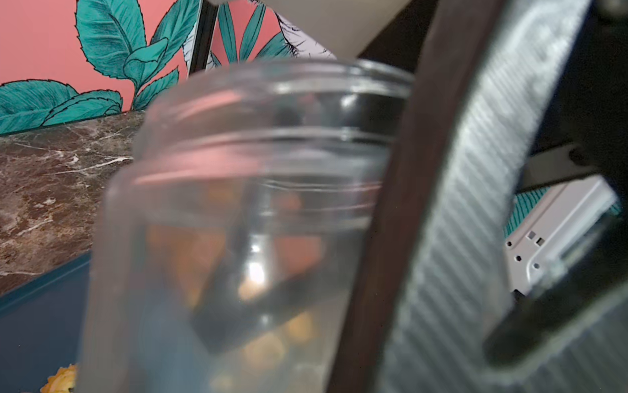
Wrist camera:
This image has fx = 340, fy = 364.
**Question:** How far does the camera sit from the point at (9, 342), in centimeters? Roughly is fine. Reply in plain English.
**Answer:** The point at (9, 342) is at a depth of 31 centimeters.

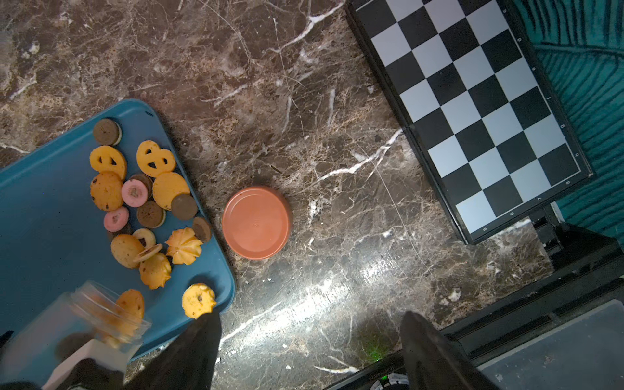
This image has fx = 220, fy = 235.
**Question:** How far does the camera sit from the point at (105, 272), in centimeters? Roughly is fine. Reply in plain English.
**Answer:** The point at (105, 272) is at a depth of 28 centimeters.

